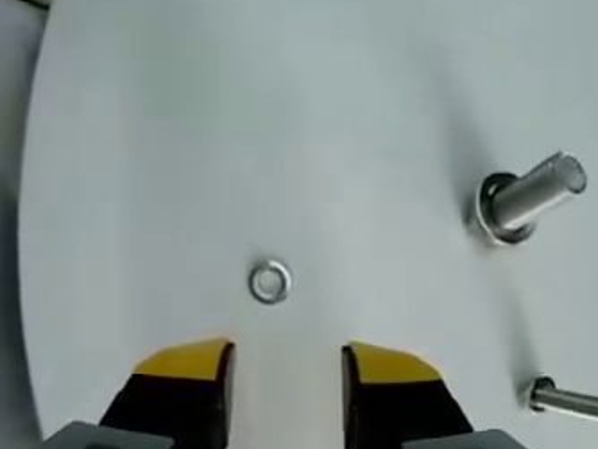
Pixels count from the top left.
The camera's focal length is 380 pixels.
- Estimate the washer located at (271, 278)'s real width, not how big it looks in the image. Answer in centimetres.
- 1.9 centimetres.
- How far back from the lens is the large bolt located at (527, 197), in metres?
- 0.122 metres.
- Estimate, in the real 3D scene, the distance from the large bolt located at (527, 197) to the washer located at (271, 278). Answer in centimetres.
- 11.0 centimetres.
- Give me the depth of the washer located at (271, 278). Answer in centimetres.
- 15.9 centimetres.
